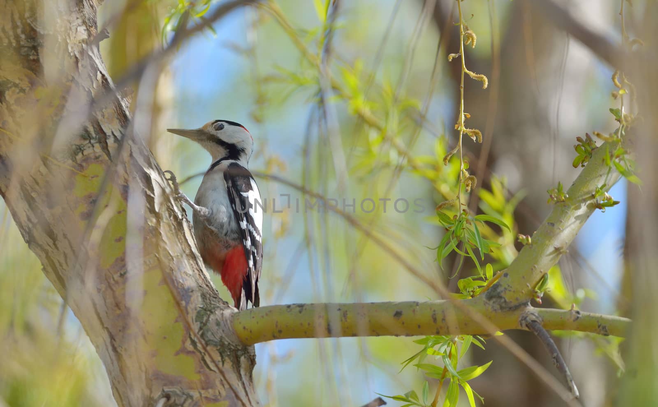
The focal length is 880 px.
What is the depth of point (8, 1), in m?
1.013
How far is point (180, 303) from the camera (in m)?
1.038
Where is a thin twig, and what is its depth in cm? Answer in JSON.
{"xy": [550, 347], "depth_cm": 91.2}
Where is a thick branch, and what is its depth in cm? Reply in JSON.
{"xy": [404, 321], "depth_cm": 95.5}
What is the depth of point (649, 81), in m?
0.739
